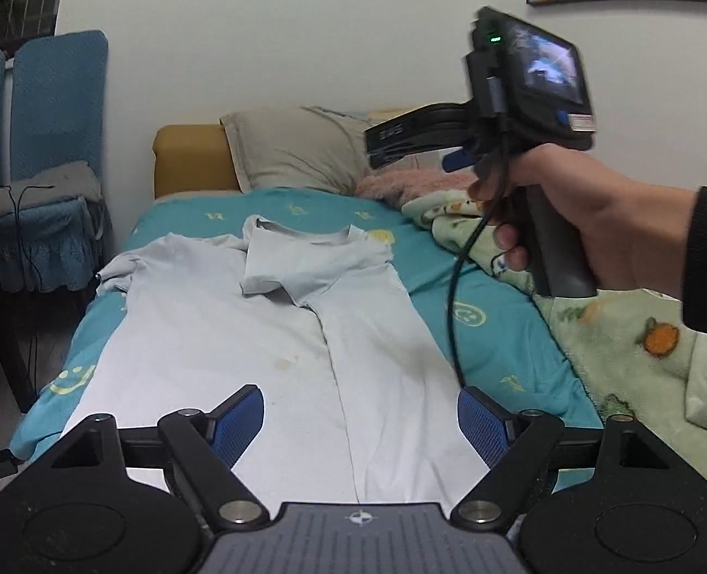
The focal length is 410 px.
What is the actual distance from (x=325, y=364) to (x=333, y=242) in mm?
392

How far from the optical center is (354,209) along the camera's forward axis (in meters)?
1.060

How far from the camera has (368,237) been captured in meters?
0.779

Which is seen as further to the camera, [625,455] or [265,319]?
[265,319]

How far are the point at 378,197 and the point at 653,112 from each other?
0.793 metres

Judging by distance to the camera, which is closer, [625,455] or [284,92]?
[625,455]

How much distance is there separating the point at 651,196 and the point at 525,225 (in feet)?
0.281

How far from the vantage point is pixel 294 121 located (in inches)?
44.45

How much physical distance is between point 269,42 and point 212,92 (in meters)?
0.246

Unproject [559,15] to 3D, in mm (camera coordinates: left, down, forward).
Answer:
(-624, -839, 928)

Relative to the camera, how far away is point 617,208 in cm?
17.7

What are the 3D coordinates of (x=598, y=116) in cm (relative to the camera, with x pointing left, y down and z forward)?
(-65.1, -46.2, 88.4)

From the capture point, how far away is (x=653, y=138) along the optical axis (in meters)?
0.731

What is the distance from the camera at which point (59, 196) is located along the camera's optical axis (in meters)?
0.835

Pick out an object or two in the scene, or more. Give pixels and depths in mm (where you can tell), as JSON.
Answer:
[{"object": "black cable", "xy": [450, 303]}, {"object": "teal bed sheet", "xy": [489, 345], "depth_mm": 570}, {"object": "pale grey T-shirt", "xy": [260, 339], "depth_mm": 451}]

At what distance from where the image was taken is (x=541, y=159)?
20.8 cm

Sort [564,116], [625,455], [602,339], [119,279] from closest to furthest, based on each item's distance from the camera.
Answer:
[625,455], [564,116], [602,339], [119,279]

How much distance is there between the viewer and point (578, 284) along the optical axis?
216 millimetres
